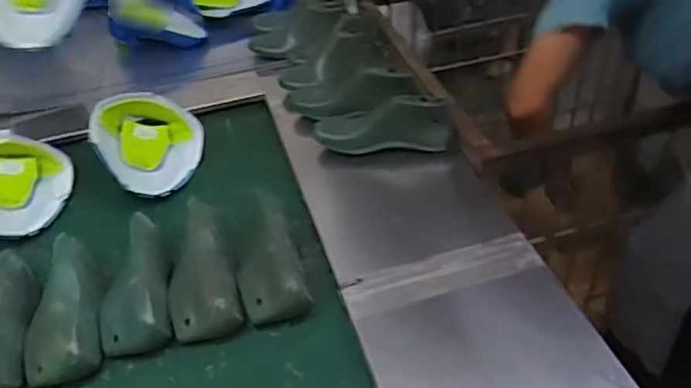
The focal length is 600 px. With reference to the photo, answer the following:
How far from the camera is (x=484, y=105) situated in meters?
1.80

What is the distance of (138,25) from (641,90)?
125.6cm

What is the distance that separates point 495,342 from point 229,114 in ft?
2.09

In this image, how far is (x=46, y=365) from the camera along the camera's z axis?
673 mm

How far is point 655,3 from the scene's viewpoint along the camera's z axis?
829mm

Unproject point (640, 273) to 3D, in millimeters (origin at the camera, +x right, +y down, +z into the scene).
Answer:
(450, 121, 922)

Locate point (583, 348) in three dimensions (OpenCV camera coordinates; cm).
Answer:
(25.2, 16.4, 64.1)

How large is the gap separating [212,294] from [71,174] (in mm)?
405

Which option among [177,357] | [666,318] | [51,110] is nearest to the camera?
[177,357]

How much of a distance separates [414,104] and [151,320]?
0.45 metres

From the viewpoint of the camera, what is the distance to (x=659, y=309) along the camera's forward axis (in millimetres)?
871

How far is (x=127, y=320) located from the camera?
705 mm

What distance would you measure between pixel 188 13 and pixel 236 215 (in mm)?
561

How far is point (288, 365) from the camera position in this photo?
68.2 centimetres

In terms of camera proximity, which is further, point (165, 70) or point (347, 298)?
point (165, 70)

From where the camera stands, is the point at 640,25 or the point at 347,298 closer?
the point at 347,298

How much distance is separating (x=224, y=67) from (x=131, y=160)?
32.1cm

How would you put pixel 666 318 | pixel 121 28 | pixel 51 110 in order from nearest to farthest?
pixel 666 318 → pixel 51 110 → pixel 121 28

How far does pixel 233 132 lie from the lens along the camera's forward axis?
3.404ft

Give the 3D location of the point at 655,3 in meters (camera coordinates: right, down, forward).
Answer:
(0.425, -0.262, 0.829)

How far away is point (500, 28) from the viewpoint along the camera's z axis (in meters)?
2.45

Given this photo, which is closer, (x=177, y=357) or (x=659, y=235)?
(x=177, y=357)

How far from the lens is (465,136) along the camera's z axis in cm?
88.8
